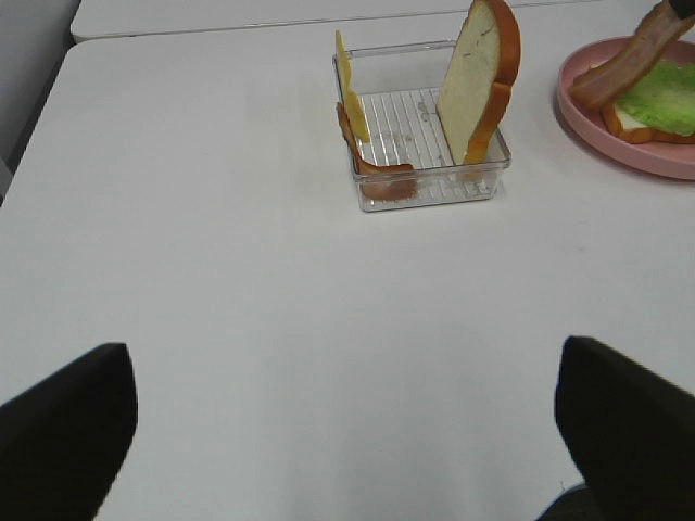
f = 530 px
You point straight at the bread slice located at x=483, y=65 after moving 12.0 centimetres to the right and 4.7 centimetres up.
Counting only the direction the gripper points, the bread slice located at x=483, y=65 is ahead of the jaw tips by 36.4 centimetres.
